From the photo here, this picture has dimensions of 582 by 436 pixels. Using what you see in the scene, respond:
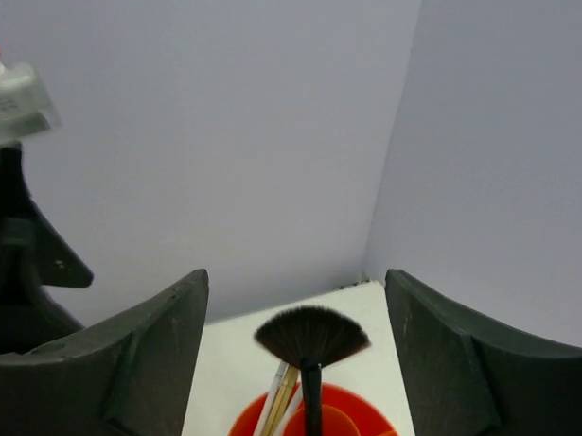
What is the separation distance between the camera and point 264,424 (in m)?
0.320

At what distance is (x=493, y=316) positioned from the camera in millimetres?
472

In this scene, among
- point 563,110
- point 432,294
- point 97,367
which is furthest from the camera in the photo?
point 563,110

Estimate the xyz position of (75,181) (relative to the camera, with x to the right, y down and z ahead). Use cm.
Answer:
(-24.2, -4.1, 42.1)

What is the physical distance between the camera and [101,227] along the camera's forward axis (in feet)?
1.499

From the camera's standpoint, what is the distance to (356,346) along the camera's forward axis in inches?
11.07

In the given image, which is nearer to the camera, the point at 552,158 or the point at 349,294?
the point at 552,158

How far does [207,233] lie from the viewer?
0.527m

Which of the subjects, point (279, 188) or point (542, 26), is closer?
point (542, 26)

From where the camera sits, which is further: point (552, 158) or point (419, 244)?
point (419, 244)

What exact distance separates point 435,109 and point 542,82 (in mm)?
145

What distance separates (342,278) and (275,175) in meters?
0.265

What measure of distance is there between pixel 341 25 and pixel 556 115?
27.7 centimetres

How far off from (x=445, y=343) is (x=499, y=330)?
0.013 metres

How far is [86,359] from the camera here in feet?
0.218

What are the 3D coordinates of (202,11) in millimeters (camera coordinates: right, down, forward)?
(-95, -224, 405)

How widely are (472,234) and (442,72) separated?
224 millimetres

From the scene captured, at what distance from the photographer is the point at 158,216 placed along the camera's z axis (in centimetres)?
48.4

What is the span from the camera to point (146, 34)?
1.284 ft

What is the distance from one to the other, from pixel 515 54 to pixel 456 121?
0.333 feet

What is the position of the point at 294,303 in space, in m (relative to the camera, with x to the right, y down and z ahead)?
(0.006, 0.137, 0.597)

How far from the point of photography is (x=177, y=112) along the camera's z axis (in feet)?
1.441

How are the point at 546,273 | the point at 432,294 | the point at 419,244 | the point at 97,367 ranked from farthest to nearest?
the point at 419,244
the point at 546,273
the point at 432,294
the point at 97,367
